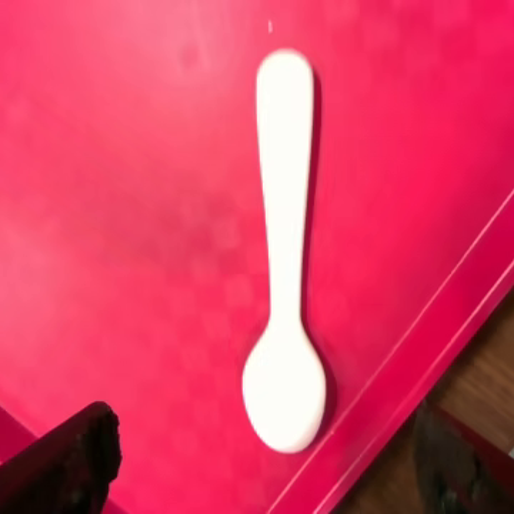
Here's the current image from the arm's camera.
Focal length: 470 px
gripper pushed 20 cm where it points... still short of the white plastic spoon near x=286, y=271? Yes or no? no
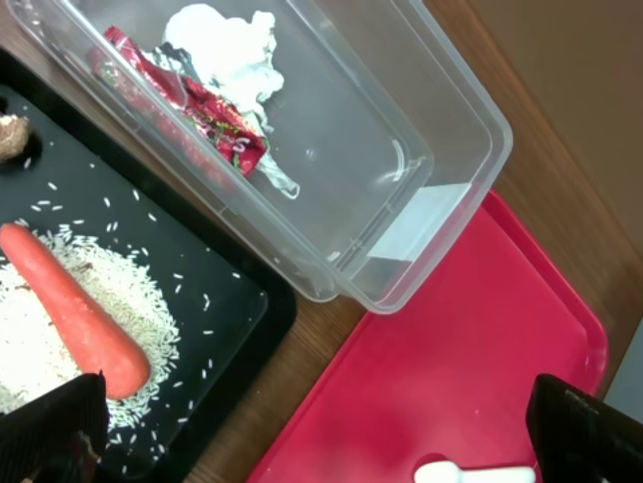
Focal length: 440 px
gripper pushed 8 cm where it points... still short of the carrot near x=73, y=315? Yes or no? yes
